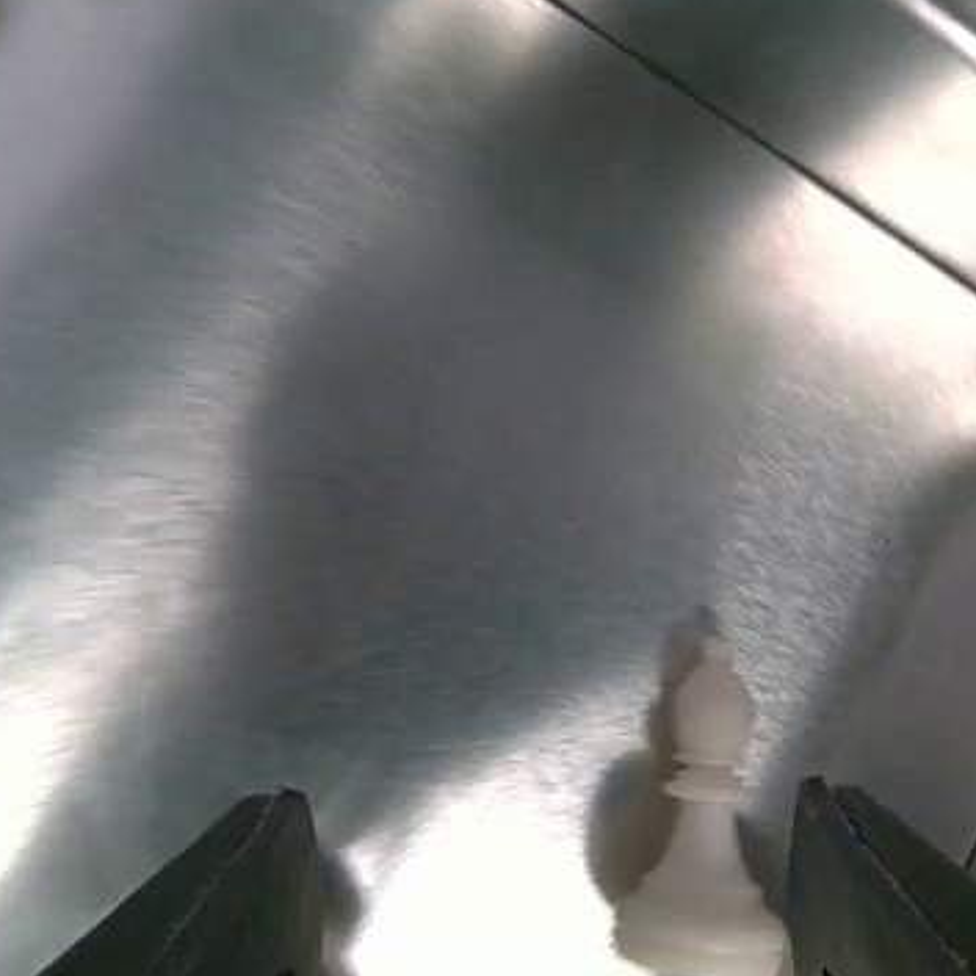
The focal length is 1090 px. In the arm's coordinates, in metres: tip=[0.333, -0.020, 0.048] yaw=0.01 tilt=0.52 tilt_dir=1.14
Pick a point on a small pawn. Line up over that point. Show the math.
Small pawn: at (695, 922)
Going straight down, the gripper lands at: (485, 758)
Offset right in the image ≈ 0.022 m
Offset up in the image ≈ -0.016 m
Image right, in the arm's axes = (cos(yaw), sin(yaw)) = (cos(0.01), sin(0.01)) = (1.000, 0.010)
Image up, in the arm's axes = (-sin(yaw), cos(yaw)) = (-0.010, 1.000)
Move = offset right * image right + offset up * image up = 0.022 * (1.000, 0.010) + (-0.016) * (-0.010, 1.000) = (0.022, -0.016) m
Goal = tip + move = (0.333, -0.020) + (0.022, -0.016) = (0.355, -0.036) m
Distance to move = sqrt(0.022^2 + (-0.016)^2) = 0.027 m
Lined up already (within 0.02 m)? 0.027 >= 0.02, so no
